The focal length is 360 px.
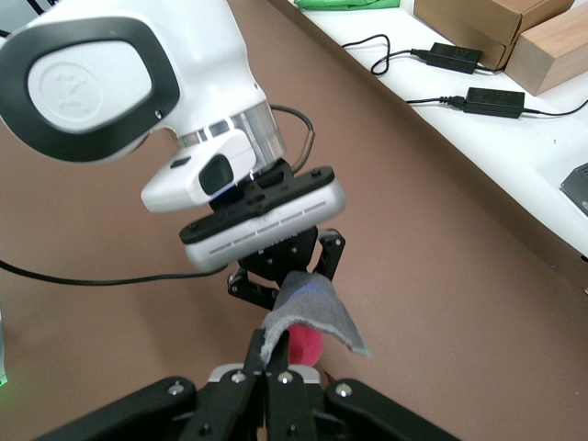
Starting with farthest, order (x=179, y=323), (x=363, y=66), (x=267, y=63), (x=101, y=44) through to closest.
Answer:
(x=267, y=63) → (x=363, y=66) → (x=179, y=323) → (x=101, y=44)

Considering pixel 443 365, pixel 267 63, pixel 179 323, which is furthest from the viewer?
pixel 267 63

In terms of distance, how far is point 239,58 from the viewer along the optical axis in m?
0.228

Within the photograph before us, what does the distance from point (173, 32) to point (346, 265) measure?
489mm

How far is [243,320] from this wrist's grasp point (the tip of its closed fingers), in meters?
0.460

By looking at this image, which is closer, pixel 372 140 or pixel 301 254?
pixel 301 254

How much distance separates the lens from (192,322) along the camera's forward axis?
615 millimetres

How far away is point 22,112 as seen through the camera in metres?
0.176

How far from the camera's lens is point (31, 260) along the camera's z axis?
731 millimetres

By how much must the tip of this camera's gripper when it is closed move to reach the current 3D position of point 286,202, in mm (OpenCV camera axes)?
(4, -72, 59)

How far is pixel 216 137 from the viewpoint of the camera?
0.228m

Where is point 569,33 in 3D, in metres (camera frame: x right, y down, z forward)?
(0.531, -0.367, 0.688)

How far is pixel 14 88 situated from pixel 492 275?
631 millimetres

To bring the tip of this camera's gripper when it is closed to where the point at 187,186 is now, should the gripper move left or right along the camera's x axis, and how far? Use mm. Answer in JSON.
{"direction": "left", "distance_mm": 50}

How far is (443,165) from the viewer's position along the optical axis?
691 millimetres

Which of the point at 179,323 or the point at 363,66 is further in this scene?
the point at 363,66

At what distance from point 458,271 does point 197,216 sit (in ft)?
1.636

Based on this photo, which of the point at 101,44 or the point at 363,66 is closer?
the point at 101,44

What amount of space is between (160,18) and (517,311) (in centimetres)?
60.1

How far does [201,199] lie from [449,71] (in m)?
0.802

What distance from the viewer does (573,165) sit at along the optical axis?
65.3 centimetres

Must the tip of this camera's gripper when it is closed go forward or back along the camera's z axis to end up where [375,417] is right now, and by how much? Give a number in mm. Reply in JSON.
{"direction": "back", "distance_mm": 67}

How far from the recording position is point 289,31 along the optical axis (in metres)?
0.968

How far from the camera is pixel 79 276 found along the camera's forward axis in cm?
69.5

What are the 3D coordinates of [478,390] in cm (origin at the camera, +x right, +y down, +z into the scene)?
(26.0, 24.0, 50.4)

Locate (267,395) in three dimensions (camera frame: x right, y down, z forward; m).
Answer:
(-0.009, 0.053, 0.108)

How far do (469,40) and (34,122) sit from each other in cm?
90.4
